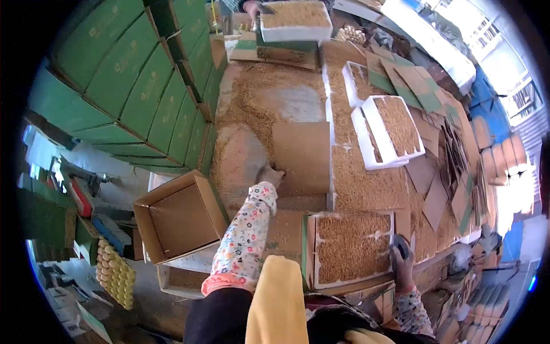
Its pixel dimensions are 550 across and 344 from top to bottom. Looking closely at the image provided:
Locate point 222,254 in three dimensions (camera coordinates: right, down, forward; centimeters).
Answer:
(-10.9, 13.3, 25.8)

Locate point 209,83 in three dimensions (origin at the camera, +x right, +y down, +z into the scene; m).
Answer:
(-0.273, -0.318, 0.513)

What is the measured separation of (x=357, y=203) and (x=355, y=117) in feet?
1.063

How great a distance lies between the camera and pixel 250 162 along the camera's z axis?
2.054ft

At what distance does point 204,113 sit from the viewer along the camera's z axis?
1.637 ft

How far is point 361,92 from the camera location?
60.6cm

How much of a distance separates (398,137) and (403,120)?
0.089 m

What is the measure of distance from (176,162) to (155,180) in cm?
29.1

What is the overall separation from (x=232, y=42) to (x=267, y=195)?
0.920 m

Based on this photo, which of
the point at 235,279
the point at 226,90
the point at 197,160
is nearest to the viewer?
the point at 235,279

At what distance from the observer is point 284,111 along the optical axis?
68.9 centimetres

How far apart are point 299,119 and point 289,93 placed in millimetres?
141

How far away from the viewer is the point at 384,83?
2.049 ft

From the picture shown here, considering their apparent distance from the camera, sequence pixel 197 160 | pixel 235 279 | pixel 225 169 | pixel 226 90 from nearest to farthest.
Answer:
pixel 235 279 → pixel 197 160 → pixel 225 169 → pixel 226 90

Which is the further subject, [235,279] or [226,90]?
[226,90]

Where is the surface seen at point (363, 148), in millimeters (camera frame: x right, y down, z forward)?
(278, -98, 597)

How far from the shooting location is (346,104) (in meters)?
0.666

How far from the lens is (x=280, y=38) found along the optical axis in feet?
1.658

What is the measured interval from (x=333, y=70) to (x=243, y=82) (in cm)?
42.6

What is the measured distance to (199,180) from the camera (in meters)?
0.474

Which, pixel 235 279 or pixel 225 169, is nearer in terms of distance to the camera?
pixel 235 279

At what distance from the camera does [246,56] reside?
71.4 centimetres

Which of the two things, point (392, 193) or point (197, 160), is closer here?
point (197, 160)
